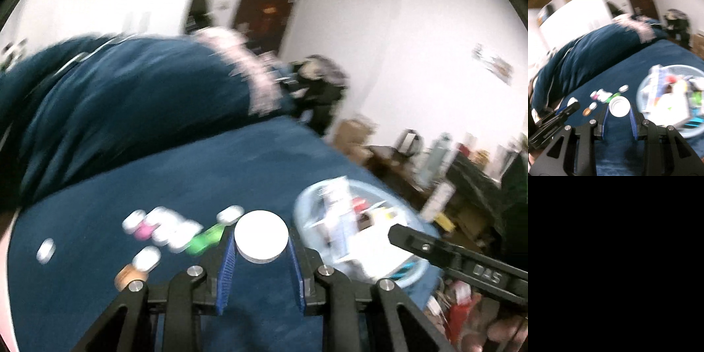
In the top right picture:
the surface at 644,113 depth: 17 centimetres
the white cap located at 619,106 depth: 12 centimetres
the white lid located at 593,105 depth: 37 centimetres
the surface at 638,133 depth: 7 centimetres
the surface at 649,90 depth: 19 centimetres
